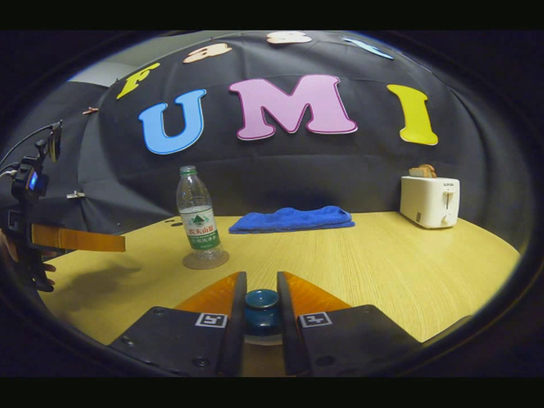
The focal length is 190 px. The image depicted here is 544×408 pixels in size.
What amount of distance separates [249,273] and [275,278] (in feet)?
0.16

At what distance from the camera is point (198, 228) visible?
0.32 metres

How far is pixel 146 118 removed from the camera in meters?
0.54

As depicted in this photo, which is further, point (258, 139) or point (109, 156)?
point (109, 156)

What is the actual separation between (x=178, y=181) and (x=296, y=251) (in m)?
0.53

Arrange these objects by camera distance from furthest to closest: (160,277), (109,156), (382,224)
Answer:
(109,156) → (382,224) → (160,277)

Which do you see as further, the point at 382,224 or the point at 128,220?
the point at 128,220

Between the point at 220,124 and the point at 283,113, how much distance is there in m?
0.21

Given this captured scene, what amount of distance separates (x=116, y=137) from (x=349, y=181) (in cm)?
105.3

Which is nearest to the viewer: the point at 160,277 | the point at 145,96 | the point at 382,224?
the point at 160,277

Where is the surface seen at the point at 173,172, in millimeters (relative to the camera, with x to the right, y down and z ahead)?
(-377, -141, 616)

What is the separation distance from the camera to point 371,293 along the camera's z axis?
0.20 meters

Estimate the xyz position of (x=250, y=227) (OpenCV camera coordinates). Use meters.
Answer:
(-0.059, 0.075, 0.500)

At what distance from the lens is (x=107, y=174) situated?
618mm

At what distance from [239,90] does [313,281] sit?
644mm

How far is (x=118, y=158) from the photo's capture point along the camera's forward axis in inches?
24.38

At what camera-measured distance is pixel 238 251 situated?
38.7 centimetres

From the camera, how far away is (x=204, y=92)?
50.3cm

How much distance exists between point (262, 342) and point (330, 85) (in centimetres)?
68.3

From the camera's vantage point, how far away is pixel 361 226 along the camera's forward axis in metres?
0.47

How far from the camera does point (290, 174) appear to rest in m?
0.58

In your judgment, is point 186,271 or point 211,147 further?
point 211,147

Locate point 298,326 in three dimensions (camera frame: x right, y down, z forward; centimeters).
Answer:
(1.3, 6.1, 6.2)
